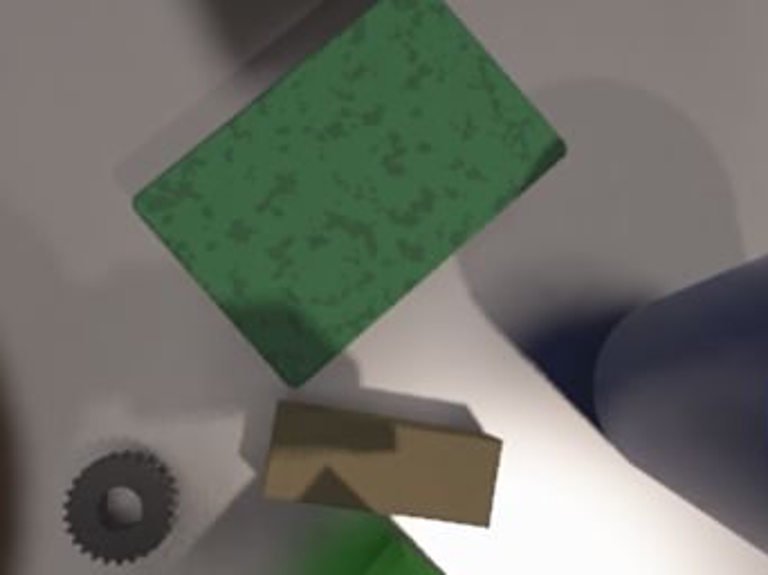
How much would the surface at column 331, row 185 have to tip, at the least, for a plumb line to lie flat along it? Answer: approx. 90 deg
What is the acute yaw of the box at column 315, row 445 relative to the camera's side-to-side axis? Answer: approx. 9 deg
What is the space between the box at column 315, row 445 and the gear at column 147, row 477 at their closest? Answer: approx. 2.1 cm
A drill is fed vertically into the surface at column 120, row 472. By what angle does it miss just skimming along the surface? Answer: approx. 89 deg
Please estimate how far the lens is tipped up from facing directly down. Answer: approx. 8 deg
